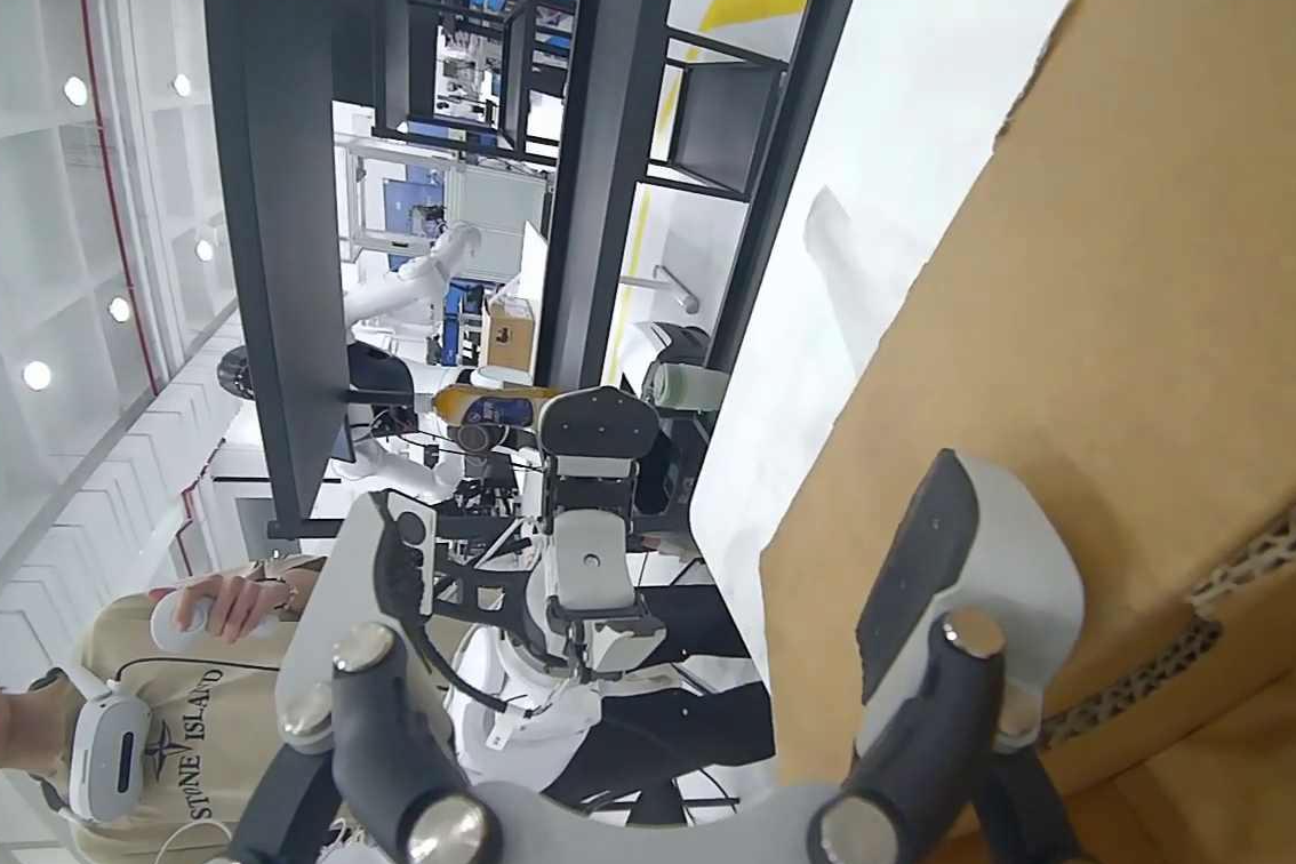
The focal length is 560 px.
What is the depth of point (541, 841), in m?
0.060
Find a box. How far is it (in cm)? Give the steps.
Position in the image: (506, 314)
Endpoints: (506, 367), (511, 297)
Size in the image = sqrt((511 - 506)^2 + (367 - 297)^2) = 70 px
True size ≈ 23.4 cm
Depth = focal length * true size / size in the image = 560 * 23.4 / 70 = 187.2 cm
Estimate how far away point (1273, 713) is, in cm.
17.0
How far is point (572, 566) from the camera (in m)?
0.281
